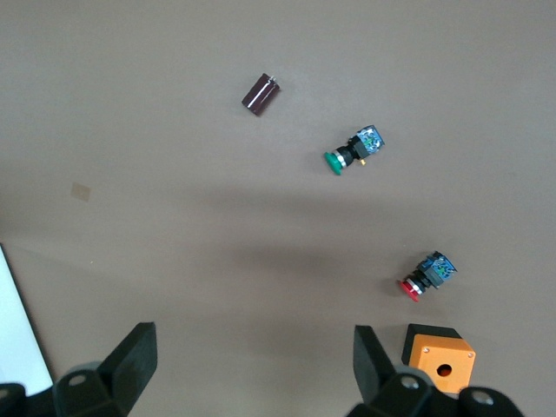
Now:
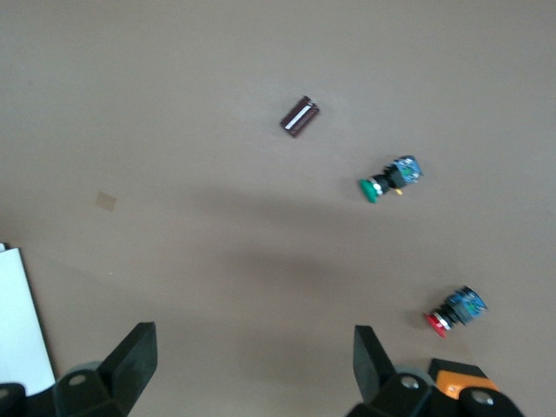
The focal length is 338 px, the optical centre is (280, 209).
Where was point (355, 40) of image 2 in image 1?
[310, 14]
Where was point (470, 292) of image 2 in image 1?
[440, 256]
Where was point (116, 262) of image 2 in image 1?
[96, 251]
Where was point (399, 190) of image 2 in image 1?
[363, 161]
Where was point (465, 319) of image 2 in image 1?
[436, 282]
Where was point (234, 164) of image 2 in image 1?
[201, 146]
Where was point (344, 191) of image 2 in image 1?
[311, 166]
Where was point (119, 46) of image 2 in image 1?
[79, 37]
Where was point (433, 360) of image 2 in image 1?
[409, 325]
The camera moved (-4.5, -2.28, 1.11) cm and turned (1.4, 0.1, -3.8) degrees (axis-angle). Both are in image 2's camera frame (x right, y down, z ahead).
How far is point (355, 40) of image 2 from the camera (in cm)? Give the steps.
In image 1: (310, 14)
Lens distortion: small
With the camera's turn undone = (310, 14) rotated by (-1.4, -0.1, 3.8) degrees = (321, 27)
Shift in x = 321 - 355 = -34 px
Pixels from centre = 321 - 280 = 41 px
Depth = (focal length * move right - pixels from centre * move ahead) / shift = (338 * (-4.5) - 41 * 1.11) / (-34) = (-1521 - 45.51) / (-34) = -1566.51 / (-34) = 46.1 cm
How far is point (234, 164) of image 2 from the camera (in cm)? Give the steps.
In image 1: (201, 146)
Lens distortion: small
With the camera's turn undone = (201, 146) rotated by (-1.4, -0.1, 3.8) degrees = (205, 149)
Shift in x = 205 - 234 = -29 px
Pixels from centre = 205 - 280 = -75 px
Depth = (focal length * move right - pixels from centre * move ahead) / shift = (338 * (-4.5) - (-75) * 1.11) / (-29) = (-1521 - (-83.25)) / (-29) = -1437.75 / (-29) = 49.6 cm
